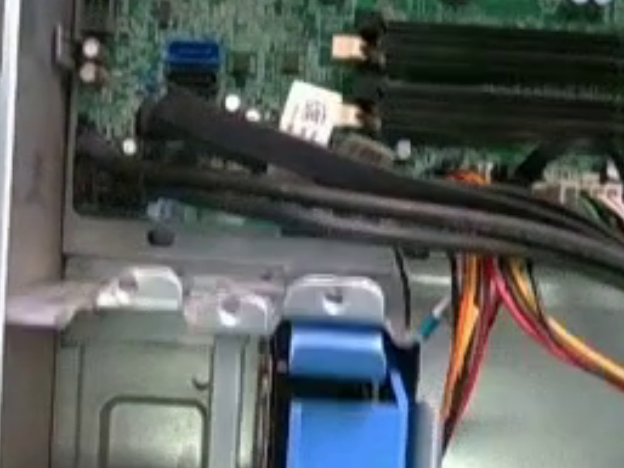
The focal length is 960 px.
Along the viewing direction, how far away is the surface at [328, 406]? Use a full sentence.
The surface at [328, 406] sits 16.7 cm from the camera.
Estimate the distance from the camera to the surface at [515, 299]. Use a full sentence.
From the viewpoint of this photo, the surface at [515, 299] is 25.2 cm away.
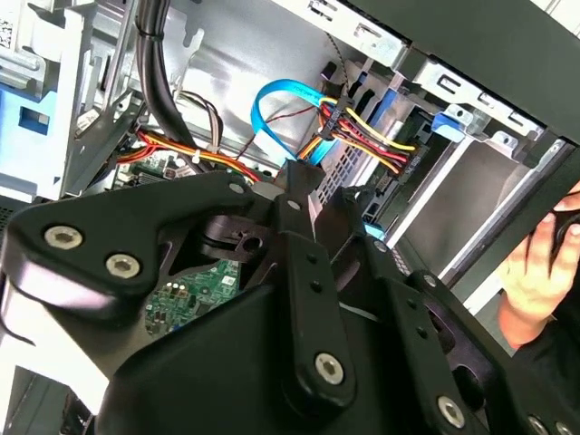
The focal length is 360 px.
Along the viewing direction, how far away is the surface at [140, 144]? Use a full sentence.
The surface at [140, 144] sits 30.2 cm from the camera.
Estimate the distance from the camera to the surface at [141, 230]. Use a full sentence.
From the viewpoint of this photo, the surface at [141, 230] is 7.7 cm away.
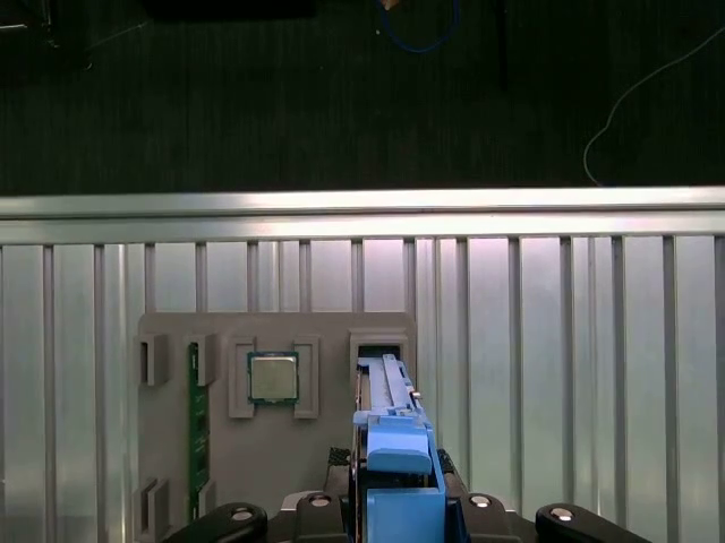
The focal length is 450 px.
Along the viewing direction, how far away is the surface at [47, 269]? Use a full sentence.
The surface at [47, 269] sits 34.2 cm from the camera.
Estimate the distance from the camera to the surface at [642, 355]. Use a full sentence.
From the viewpoint of this photo, the surface at [642, 355] is 34.0 cm away.
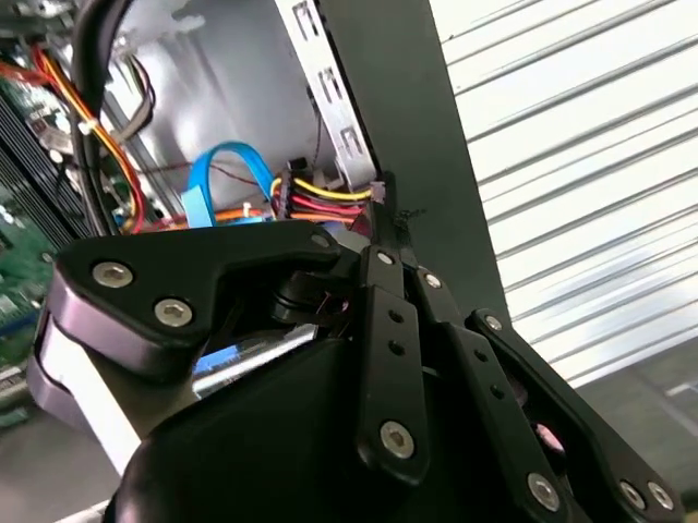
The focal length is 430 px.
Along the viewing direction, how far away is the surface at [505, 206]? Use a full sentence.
The surface at [505, 206] sits 38.3 cm from the camera.
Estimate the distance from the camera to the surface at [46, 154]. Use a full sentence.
From the viewpoint of this photo, the surface at [46, 154] is 28.1 cm away.
